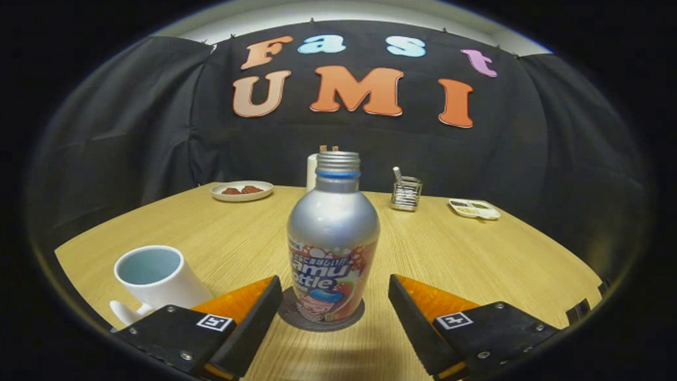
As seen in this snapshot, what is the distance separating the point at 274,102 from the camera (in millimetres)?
818

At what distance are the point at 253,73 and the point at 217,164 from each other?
531 mm

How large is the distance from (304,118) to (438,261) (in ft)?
2.489

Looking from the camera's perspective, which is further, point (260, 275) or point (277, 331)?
point (260, 275)

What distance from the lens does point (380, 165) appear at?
826 mm

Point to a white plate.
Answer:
(242,190)

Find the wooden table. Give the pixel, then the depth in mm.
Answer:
(479, 263), 295 mm

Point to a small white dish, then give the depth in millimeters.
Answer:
(474, 208), 565 millimeters

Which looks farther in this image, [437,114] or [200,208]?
[437,114]

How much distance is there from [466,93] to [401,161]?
468 millimetres

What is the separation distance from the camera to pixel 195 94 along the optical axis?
71.2cm

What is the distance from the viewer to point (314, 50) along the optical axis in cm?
73.6

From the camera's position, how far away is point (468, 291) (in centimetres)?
22.9

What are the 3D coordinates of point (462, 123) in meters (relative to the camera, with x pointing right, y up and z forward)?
(0.507, 0.322, 0.725)

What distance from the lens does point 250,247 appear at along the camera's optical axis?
335 millimetres

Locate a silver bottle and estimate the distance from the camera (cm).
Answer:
(332, 240), 13.6 cm

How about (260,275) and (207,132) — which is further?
(207,132)

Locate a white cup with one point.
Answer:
(157, 277)

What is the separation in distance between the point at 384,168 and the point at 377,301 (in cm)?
66.5

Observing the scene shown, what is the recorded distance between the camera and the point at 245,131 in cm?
86.2

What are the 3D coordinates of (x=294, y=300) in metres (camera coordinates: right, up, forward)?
(-0.049, -0.143, 0.209)

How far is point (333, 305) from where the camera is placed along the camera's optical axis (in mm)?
158

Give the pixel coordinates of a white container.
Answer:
[312,171]
